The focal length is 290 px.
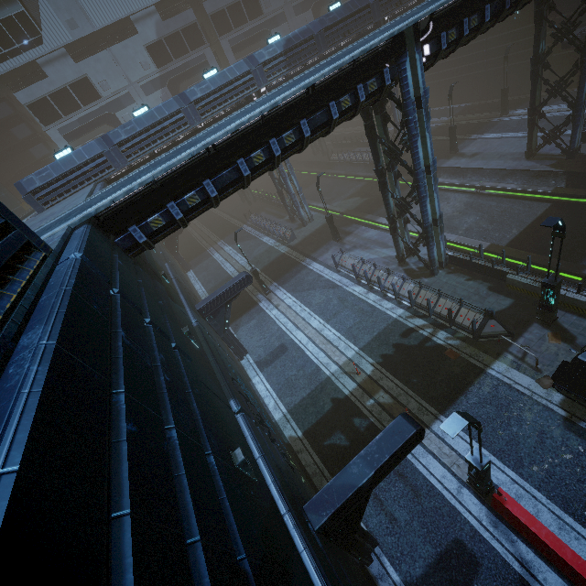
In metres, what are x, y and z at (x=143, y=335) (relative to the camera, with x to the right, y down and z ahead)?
(-2.80, 0.80, 5.49)

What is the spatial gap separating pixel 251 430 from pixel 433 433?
25.5ft

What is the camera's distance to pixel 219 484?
13.6 feet

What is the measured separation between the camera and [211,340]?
525 inches

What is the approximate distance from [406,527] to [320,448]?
421cm

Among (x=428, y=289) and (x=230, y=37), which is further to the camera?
(x=230, y=37)

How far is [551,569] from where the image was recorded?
26.6 ft

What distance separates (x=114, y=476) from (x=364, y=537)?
959 centimetres

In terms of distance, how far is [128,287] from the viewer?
6914mm

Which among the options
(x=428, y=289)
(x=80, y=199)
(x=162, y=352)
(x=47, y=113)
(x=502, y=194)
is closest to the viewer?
(x=162, y=352)

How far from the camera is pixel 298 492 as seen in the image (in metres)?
8.16

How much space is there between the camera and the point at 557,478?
934 centimetres

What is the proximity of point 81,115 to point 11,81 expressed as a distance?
796cm

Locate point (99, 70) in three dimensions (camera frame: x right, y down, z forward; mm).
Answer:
(-23835, -27329, 36062)

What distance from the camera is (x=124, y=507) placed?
2.35 meters

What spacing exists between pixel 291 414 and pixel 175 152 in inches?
501

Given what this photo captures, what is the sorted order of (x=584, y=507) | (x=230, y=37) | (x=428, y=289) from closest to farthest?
(x=584, y=507) → (x=428, y=289) → (x=230, y=37)

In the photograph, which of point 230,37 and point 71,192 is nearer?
point 71,192

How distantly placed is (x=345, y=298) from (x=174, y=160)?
13.7m

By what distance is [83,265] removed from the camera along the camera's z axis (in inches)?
206

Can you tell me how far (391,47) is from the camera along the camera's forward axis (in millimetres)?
10562

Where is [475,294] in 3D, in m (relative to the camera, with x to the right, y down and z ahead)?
(9.71, 0.07, 15.57)

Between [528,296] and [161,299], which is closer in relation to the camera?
[161,299]
